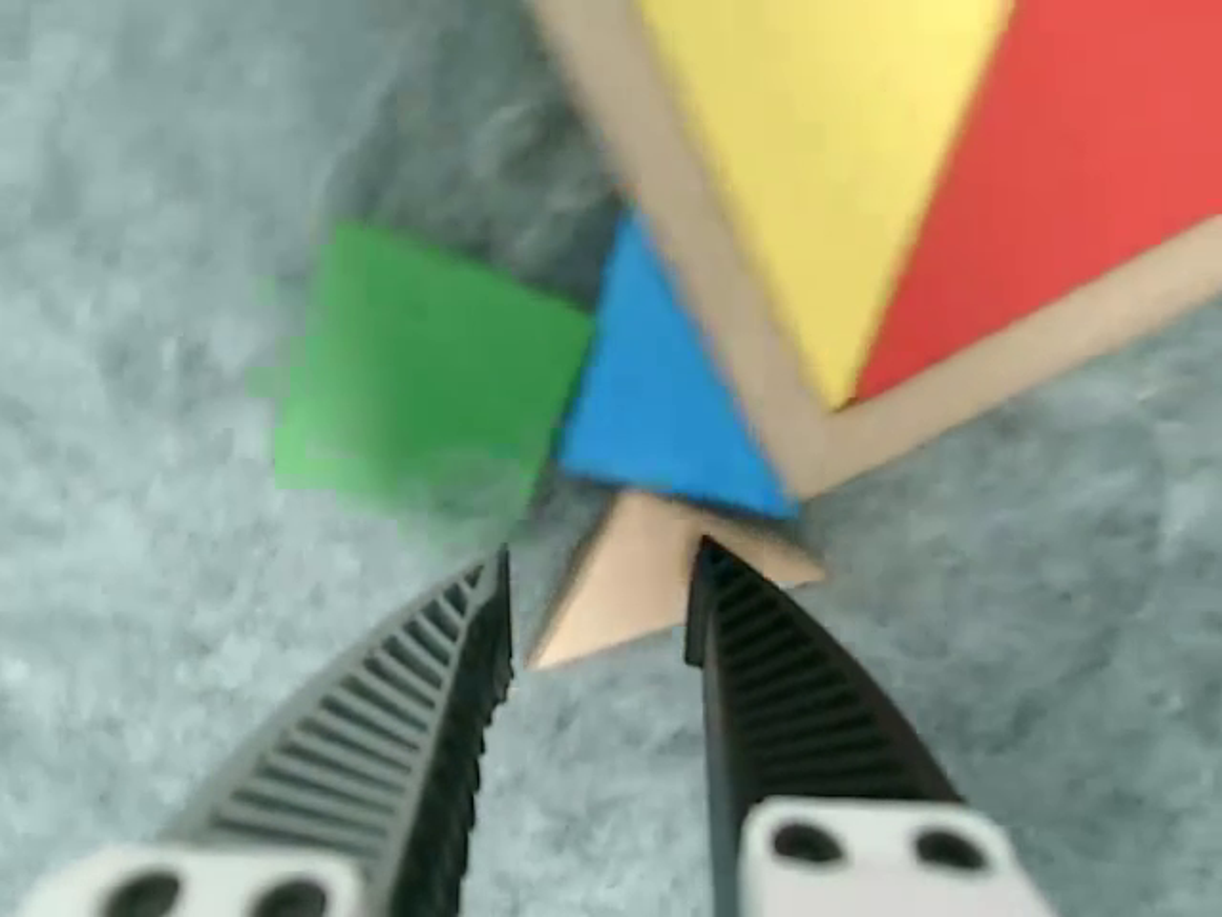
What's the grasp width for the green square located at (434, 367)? approx. 3.3 cm
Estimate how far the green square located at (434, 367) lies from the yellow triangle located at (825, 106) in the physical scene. approx. 5.3 cm
